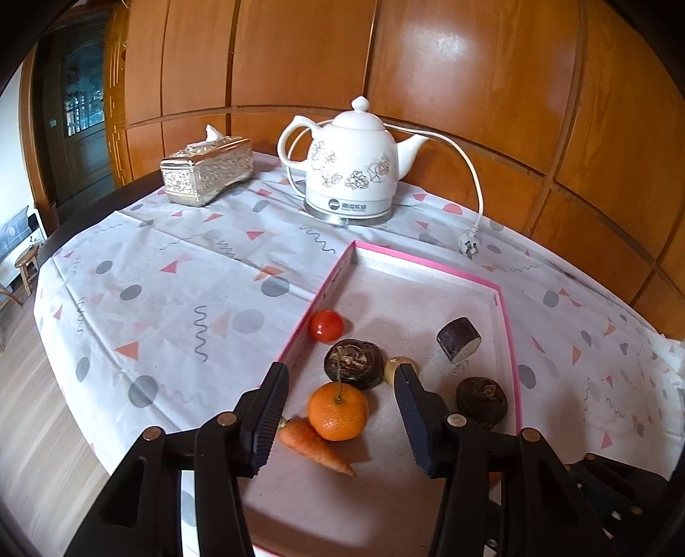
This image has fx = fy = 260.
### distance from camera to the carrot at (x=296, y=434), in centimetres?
about 14.6 cm

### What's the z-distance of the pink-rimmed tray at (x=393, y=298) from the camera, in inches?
about 10.8 in

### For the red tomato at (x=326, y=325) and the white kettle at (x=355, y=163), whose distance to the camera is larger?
the white kettle

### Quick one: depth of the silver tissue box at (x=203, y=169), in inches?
about 14.9 in

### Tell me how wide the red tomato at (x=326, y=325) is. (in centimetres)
about 2.9 cm

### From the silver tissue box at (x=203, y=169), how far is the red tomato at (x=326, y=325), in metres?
about 0.377 m

